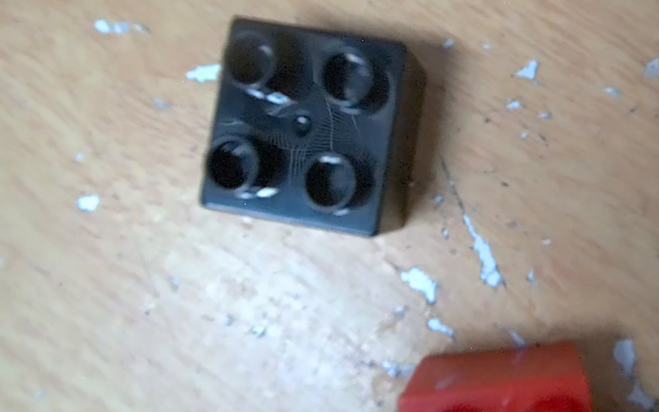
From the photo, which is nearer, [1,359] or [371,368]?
[371,368]

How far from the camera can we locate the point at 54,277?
0.13 meters

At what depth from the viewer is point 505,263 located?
0.09m

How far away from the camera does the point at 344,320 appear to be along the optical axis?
10.6 cm

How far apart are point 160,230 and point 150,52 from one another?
0.04 m

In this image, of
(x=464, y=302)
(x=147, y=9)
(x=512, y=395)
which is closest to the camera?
(x=512, y=395)

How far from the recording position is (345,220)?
0.09m

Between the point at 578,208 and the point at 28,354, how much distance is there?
0.386ft

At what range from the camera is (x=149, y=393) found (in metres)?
0.12

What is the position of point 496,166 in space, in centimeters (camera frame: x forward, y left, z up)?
(9.5, -3.3, 0.7)

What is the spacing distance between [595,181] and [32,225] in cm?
11.9

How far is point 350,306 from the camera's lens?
0.11 metres

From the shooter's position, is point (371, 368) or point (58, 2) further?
point (58, 2)

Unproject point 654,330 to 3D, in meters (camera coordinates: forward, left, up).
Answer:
(0.084, -0.062, -0.023)

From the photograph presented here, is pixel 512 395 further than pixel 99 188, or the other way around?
pixel 99 188

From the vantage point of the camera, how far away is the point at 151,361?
12.1 cm

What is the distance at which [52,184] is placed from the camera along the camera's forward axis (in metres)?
0.13

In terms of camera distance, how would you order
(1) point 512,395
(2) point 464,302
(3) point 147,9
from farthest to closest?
1. (3) point 147,9
2. (2) point 464,302
3. (1) point 512,395

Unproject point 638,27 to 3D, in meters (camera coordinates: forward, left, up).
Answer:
(0.085, -0.061, 0.033)

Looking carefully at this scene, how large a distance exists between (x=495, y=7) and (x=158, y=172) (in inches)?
3.06

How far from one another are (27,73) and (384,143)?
0.09 m

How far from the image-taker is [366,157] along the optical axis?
8.5 centimetres

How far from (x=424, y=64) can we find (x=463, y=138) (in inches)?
0.65
